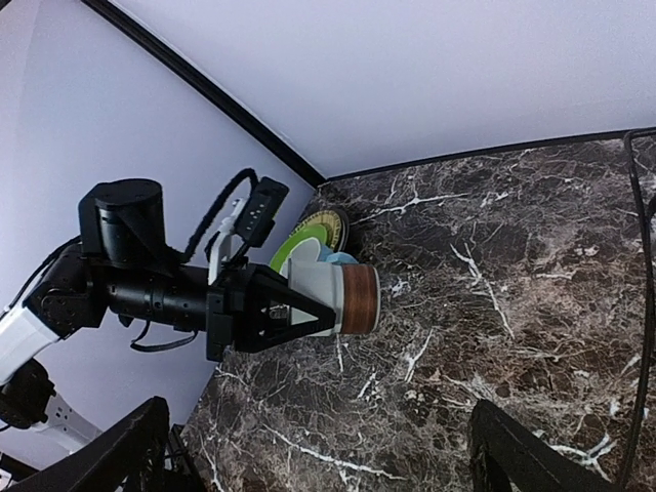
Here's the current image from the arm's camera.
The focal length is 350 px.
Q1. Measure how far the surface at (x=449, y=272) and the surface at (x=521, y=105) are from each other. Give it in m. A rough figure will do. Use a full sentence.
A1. The actual distance between the surface at (x=449, y=272) and the surface at (x=521, y=105) is close to 0.26 metres.

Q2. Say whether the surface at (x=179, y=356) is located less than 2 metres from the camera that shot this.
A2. Yes

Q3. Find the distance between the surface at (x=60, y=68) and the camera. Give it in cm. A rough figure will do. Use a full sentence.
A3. The surface at (x=60, y=68) is at a depth of 56 centimetres.

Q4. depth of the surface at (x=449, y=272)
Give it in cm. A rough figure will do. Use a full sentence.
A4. The depth of the surface at (x=449, y=272) is 43 centimetres.

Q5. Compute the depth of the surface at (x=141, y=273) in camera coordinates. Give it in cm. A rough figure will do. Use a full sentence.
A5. From where the picture was taken, the surface at (x=141, y=273) is about 27 centimetres away.

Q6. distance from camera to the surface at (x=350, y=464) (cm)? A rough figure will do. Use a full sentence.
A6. From the viewpoint of this photo, the surface at (x=350, y=464) is 36 centimetres away.

